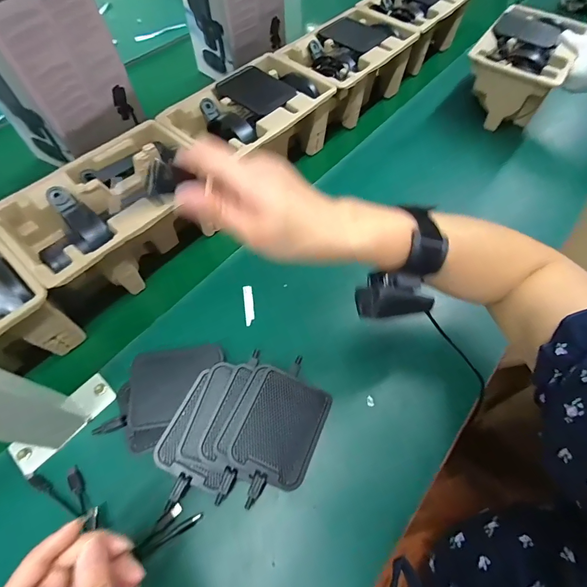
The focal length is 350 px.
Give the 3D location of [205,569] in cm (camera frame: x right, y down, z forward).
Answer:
(-8.6, 27.4, 36.9)

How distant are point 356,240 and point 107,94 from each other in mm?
498

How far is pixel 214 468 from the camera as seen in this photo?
0.349 metres

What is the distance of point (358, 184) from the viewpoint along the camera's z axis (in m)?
0.670

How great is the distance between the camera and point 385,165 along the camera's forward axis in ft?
2.167

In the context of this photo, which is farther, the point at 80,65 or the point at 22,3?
the point at 80,65

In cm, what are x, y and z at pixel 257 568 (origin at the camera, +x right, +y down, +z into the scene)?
(-3.6, 29.0, 38.9)

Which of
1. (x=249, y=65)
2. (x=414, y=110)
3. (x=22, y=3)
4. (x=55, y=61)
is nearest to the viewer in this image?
(x=22, y=3)

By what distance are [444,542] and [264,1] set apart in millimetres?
796

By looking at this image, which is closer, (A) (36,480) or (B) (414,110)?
(A) (36,480)

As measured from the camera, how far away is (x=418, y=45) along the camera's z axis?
25.25 inches

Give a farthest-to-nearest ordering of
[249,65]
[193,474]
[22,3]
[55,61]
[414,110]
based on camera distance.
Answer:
[414,110], [249,65], [55,61], [22,3], [193,474]

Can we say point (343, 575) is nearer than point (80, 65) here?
Yes

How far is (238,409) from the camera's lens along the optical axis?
0.368 m

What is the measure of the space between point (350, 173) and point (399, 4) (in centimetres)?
35.2

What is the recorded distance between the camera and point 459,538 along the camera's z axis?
0.264 metres

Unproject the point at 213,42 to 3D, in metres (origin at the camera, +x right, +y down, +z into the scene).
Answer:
(-0.144, -0.459, 0.621)

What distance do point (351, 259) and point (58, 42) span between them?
483 millimetres

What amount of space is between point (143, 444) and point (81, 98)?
0.466 metres

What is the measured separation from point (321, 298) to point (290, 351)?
8.3 centimetres

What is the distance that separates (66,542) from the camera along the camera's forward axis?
0.811ft

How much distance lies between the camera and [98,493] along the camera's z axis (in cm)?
35.8

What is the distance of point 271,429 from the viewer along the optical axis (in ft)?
1.194
